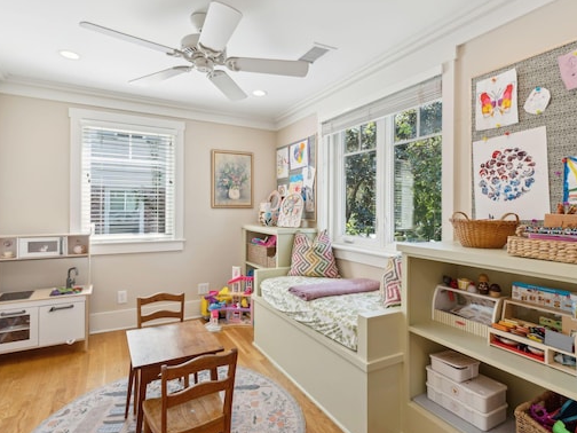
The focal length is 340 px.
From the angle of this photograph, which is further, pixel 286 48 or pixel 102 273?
pixel 102 273

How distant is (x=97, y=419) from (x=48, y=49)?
2633 mm

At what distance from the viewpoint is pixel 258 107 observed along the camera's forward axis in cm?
389

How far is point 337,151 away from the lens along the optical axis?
3.36 meters

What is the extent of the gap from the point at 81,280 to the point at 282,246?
2066mm

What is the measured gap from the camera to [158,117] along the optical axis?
3772 millimetres

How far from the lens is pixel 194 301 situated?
398 centimetres

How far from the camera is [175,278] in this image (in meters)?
3.89

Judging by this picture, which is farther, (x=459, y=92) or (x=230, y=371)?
(x=459, y=92)

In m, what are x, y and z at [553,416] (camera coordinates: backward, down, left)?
(-1.41, 0.83, -1.10)

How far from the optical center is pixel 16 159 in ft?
10.4

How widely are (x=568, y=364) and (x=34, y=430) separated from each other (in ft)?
9.03

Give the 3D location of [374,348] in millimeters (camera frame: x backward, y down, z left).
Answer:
(-1827, 714, -466)

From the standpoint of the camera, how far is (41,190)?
10.7ft

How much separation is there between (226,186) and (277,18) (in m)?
2.33

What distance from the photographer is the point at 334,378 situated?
2071mm

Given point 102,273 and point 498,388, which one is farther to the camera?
point 102,273

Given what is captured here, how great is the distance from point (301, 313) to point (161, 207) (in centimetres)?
227

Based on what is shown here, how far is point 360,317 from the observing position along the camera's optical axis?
1839mm

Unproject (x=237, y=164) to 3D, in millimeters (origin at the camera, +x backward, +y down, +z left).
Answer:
(-4213, -653, 639)

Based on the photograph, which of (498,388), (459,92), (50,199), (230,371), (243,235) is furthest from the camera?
(243,235)

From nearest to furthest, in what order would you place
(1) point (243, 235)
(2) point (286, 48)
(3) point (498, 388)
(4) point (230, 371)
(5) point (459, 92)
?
(4) point (230, 371) → (3) point (498, 388) → (5) point (459, 92) → (2) point (286, 48) → (1) point (243, 235)

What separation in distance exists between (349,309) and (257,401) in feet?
2.94
